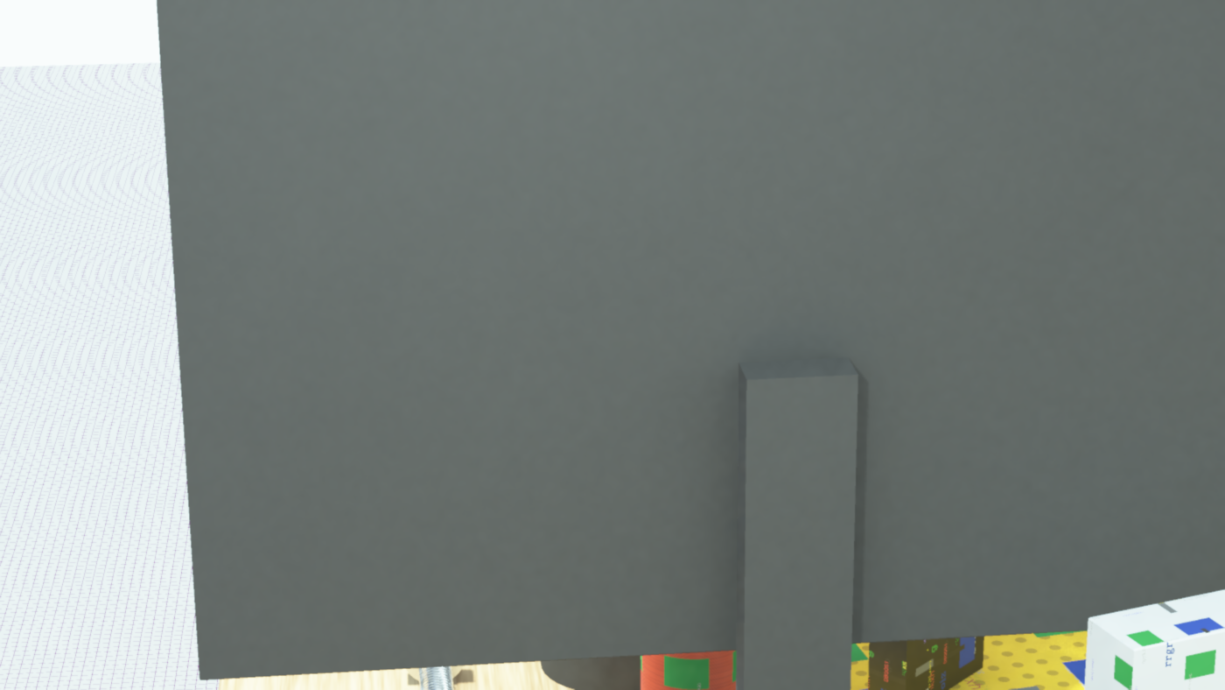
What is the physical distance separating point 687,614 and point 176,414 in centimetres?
271.3

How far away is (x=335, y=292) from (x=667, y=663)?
1.073 feet

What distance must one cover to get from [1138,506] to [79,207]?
3863mm

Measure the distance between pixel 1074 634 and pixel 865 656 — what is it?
0.136m

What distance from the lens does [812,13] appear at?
1.298 m

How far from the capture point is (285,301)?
51.80 inches

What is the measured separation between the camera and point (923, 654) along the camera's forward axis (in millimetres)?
1598

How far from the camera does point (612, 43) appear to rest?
1.292 metres

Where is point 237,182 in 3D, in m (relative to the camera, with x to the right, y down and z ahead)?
(-0.177, -0.077, 1.294)

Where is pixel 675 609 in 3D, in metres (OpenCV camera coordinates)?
(0.032, 0.134, 1.393)

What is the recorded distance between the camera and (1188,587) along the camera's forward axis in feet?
4.665

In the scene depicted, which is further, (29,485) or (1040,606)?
(29,485)

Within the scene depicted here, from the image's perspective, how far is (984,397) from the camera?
137.3 cm

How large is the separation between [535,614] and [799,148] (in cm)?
27.3

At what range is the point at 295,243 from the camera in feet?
4.287

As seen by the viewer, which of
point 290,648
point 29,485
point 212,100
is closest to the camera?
point 212,100

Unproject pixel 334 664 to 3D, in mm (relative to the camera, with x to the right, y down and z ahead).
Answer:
(-140, 161, 1382)

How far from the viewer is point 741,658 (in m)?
1.386

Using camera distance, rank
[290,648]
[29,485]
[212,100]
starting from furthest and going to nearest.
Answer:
[29,485]
[290,648]
[212,100]

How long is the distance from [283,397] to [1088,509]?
0.414 m

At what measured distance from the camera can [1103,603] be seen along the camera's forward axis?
4.657 ft

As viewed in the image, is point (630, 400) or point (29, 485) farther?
point (29, 485)
